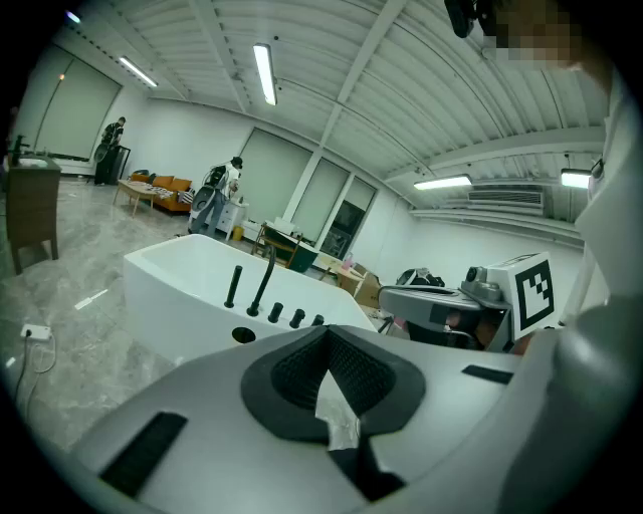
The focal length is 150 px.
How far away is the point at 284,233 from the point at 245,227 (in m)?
1.42

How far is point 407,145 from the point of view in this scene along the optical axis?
1963 mm

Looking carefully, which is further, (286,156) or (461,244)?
(286,156)

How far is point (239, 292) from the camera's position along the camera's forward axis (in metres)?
1.17

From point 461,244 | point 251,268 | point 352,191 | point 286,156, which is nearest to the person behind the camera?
point 251,268

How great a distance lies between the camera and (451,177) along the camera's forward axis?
1.72 meters

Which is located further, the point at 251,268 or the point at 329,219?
the point at 329,219

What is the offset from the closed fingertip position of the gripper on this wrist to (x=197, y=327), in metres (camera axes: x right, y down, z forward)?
(-0.595, 0.295, 0.438)

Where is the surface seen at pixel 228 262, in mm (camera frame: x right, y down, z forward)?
(-788, 74, 1147)

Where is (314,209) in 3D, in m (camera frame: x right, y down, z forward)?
(-0.191, -1.077, 3.575)

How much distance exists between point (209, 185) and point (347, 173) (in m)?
3.01

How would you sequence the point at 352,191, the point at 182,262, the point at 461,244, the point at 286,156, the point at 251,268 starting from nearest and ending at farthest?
1. the point at 182,262
2. the point at 251,268
3. the point at 461,244
4. the point at 286,156
5. the point at 352,191

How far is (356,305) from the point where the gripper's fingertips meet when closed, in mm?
1213

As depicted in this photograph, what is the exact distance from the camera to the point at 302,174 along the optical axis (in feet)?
10.59

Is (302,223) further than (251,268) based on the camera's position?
Yes

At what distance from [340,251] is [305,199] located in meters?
1.60

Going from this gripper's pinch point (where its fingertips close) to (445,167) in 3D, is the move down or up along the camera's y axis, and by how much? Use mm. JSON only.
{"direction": "up", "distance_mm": 1480}

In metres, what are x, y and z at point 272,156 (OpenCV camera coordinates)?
(-1.161, -2.269, 3.064)

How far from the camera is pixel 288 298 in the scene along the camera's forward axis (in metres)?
1.29

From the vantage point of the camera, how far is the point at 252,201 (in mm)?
3248

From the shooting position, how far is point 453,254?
268.5 centimetres

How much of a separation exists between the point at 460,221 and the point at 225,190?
4.76 meters

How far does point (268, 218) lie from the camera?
135.76 inches

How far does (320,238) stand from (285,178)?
65.60 inches

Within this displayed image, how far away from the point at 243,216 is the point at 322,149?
240.3cm

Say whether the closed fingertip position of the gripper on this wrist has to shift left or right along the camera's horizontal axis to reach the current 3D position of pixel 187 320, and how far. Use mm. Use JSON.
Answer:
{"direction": "left", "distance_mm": 654}

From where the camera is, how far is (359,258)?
394.8 centimetres
